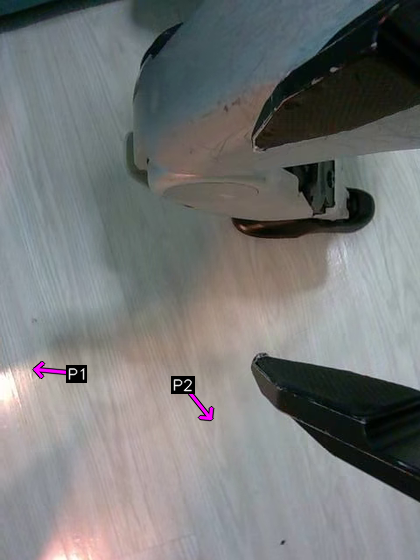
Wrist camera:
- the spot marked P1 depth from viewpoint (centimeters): 51.6
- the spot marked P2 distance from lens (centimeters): 51.2
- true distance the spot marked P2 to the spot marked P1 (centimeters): 26.4
